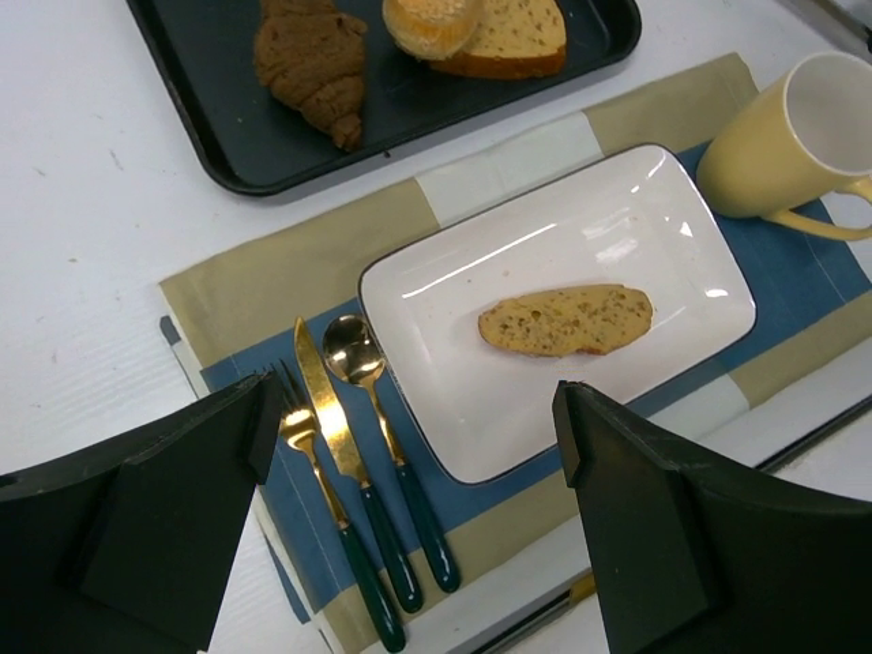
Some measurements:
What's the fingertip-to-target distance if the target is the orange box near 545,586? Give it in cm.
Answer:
I'd need a view that shows the orange box, and this one doesn't.
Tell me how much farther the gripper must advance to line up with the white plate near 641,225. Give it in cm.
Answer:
22.0 cm
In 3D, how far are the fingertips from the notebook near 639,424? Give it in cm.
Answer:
This image doesn't seem to have a notebook in it.
